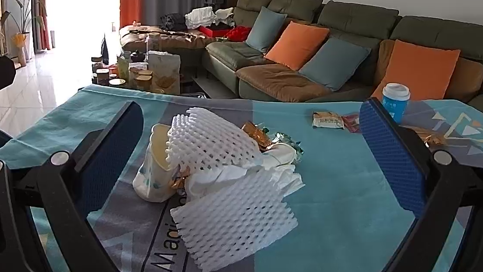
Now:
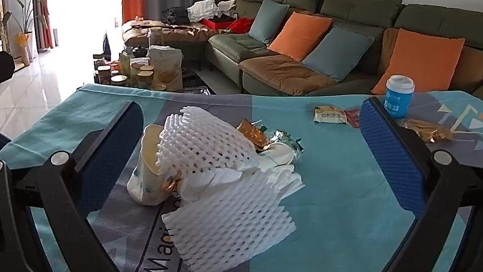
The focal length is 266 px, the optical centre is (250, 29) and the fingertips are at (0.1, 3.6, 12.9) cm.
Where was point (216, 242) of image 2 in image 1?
[223, 235]
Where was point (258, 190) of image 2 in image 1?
[262, 187]
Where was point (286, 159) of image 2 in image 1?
[288, 158]
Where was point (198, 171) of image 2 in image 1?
[206, 167]
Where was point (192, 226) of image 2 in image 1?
[200, 219]
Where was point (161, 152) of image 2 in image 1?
[171, 149]
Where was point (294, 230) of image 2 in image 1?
[296, 225]
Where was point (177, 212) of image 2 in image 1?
[185, 207]
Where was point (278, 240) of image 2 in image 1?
[281, 235]
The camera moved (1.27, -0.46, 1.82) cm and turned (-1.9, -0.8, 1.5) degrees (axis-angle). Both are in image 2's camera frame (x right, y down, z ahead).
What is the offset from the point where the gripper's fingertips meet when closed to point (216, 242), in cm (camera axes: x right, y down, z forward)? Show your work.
Match in image 1: (223, 235)
Lens distortion: too large to triangulate
Estimated depth: about 18.1 cm
Right of the camera: about -3.0 cm
Down from the camera: about 19.1 cm
From the fingertips = (right, down, depth) - fingertips = (-3.0, 19.1, 18.1) - (0.1, 3.6, 12.9) = (-3.1, 15.5, 5.2) cm
Would the fingertips close on that exact spot? no
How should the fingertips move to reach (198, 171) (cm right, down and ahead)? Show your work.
Match in image 1: (206, 167)
Lens distortion: too large to triangulate
Estimated depth: about 22.5 cm
Right of the camera: about -5.0 cm
Down from the camera: about 13.5 cm
From the fingertips = (right, down, depth) - fingertips = (-5.0, 13.5, 22.5) - (0.1, 3.6, 12.9) = (-5.1, 9.9, 9.6) cm
Would the fingertips close on that exact spot? no
